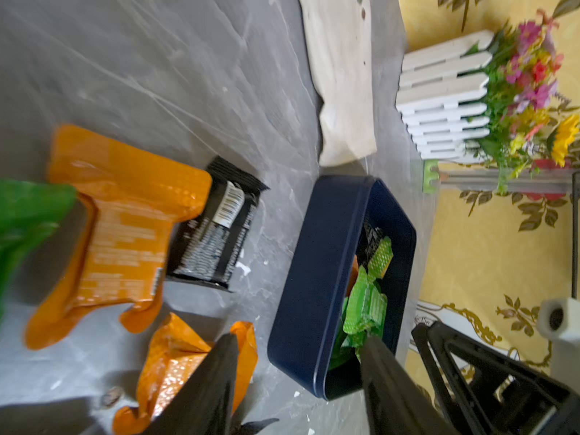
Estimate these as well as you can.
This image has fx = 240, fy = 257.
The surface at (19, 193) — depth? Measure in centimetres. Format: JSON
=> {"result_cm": 8.5}
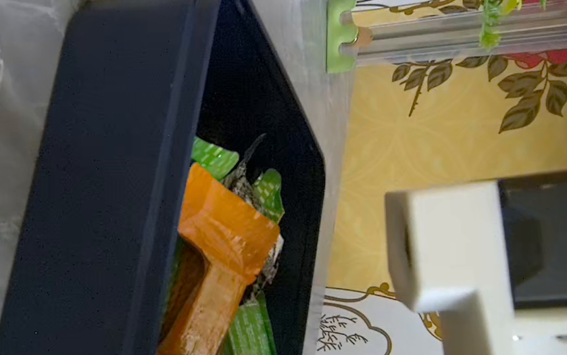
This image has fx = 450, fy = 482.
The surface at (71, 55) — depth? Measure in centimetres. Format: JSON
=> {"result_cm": 15.7}
